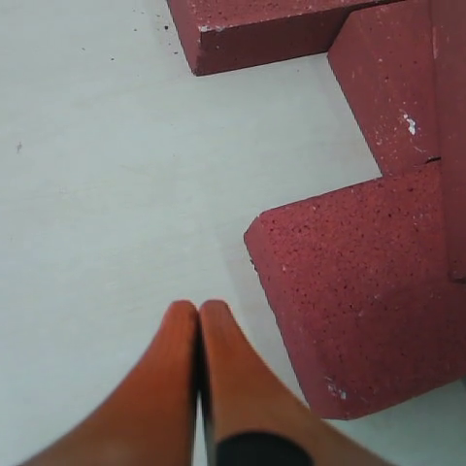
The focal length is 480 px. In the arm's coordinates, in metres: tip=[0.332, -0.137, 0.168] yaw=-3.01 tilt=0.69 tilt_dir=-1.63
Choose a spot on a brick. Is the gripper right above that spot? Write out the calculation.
Brick: pixel (379, 330)
Going straight down, the gripper lands at: (147, 356)
Offset right in the image ~ 0.122 m
Offset up in the image ~ 0.013 m
Image right, in the arm's axes = (cos(yaw), sin(yaw)) = (cos(-3.01), sin(-3.01)) = (-0.991, -0.131)
Image up, in the arm's axes = (-sin(yaw), cos(yaw)) = (0.131, -0.991)
Move = offset right * image right + offset up * image up = 0.122 * (-0.991, -0.131) + 0.013 * (0.131, -0.991) = (-0.119, -0.029) m
New position = tip + move = (0.332, -0.137) + (-0.119, -0.029) = (0.213, -0.166) m
Length of the move = sqrt((-0.119)**2 + (-0.029)**2) = 0.122 m
Lined up (within 0.02 m)? 0.122 >= 0.02, so no
